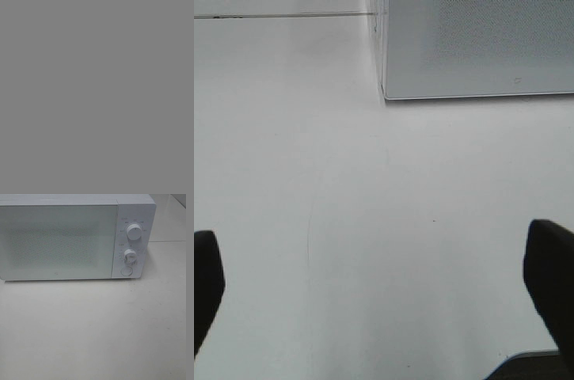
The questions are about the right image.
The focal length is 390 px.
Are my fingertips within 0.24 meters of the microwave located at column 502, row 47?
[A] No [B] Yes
A
